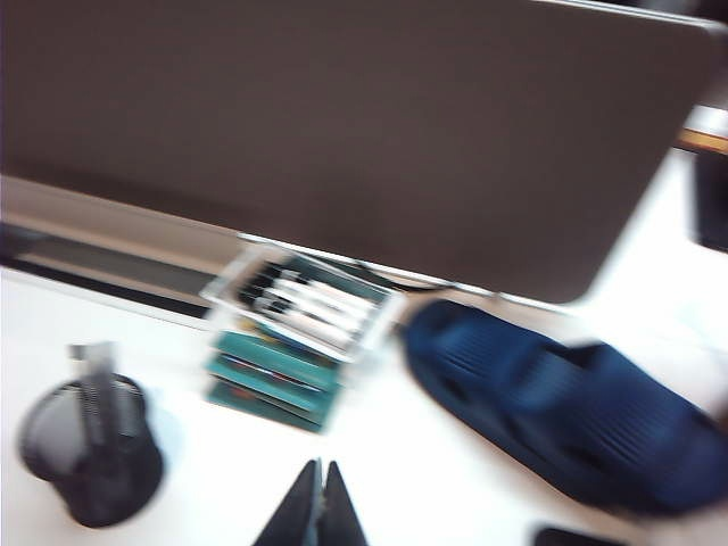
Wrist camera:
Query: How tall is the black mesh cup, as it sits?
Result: about 10.2 centimetres
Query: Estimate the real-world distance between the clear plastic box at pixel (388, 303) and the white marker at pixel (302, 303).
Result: about 8.8 centimetres
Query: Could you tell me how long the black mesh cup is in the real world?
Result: about 12.3 centimetres
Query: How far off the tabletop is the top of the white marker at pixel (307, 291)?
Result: about 7.5 centimetres
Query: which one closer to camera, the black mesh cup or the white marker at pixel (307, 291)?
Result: the black mesh cup
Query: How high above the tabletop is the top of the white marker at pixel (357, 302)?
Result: about 7.8 centimetres
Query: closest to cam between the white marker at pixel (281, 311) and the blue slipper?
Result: the blue slipper
